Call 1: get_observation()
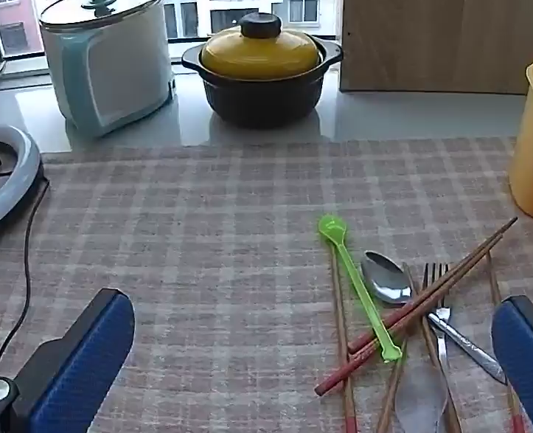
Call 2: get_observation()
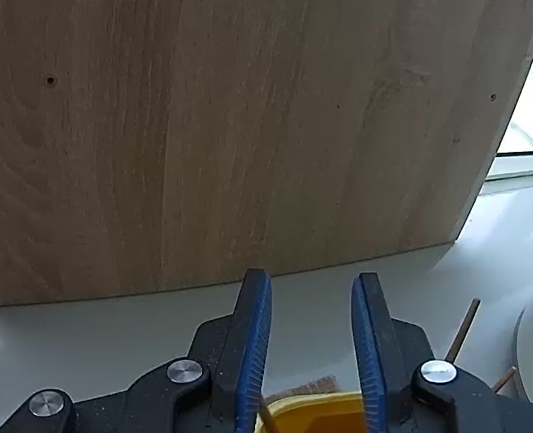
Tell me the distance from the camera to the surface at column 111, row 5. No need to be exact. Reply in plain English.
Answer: It's roughly 249 millimeters from the lens.
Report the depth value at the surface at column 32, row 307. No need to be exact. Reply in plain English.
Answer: It's about 368 millimeters away.
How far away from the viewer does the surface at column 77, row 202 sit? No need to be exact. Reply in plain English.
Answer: Roughly 325 millimeters.
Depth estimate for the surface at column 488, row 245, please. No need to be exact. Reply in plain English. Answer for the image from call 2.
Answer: Depth: 576 millimeters.
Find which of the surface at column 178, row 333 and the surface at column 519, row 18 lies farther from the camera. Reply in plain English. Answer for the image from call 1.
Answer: The farther one is the surface at column 519, row 18.
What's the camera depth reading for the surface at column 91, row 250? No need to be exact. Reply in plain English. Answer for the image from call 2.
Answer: I'd say 358 millimeters.
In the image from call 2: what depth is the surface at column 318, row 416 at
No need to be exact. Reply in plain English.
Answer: It's roughly 235 millimeters from the lens.
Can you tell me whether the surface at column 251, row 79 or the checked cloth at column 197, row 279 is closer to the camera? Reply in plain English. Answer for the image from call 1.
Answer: Closer: the checked cloth at column 197, row 279
